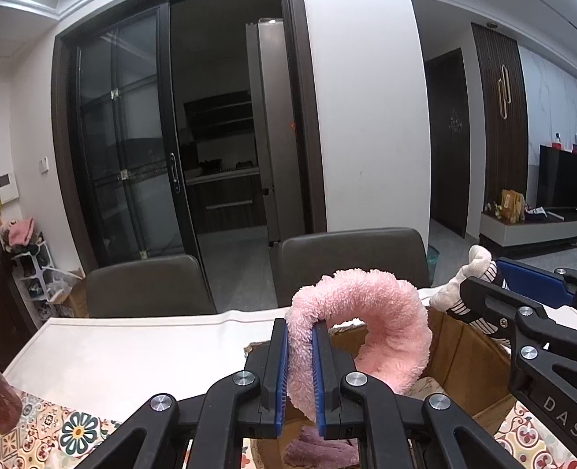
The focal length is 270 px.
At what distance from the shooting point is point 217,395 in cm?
6.7

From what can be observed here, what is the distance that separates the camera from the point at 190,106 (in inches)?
119.59

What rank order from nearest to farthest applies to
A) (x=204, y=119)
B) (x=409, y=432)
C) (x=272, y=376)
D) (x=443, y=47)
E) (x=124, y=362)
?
(x=409, y=432) < (x=272, y=376) < (x=124, y=362) < (x=443, y=47) < (x=204, y=119)

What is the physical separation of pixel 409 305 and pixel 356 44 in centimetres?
139.2

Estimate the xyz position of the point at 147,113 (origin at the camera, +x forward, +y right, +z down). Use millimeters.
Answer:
(1249, -779, -683)

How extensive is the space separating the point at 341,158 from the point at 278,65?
633 millimetres

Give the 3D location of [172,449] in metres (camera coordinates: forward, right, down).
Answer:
(0.051, -0.033, 0.057)

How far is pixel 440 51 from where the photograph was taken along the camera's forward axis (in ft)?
7.30

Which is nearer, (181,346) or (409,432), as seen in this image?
(409,432)

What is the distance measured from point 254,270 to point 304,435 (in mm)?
2179

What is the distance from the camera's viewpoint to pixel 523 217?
71.21 inches

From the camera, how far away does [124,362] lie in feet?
1.39

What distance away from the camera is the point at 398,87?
1.14m

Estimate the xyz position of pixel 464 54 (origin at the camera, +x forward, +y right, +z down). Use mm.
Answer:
(1834, 1713, -1862)

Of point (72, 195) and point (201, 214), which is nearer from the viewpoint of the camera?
point (72, 195)

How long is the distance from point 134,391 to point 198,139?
11.297 ft

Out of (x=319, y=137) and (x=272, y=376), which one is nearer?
(x=272, y=376)

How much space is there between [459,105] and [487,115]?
495 millimetres

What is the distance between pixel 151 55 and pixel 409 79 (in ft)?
4.54

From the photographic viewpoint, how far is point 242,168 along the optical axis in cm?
326.3

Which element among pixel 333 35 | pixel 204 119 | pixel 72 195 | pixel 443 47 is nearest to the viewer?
pixel 333 35

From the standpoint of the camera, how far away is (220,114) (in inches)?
122.81

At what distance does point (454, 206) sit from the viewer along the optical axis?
8.856 ft
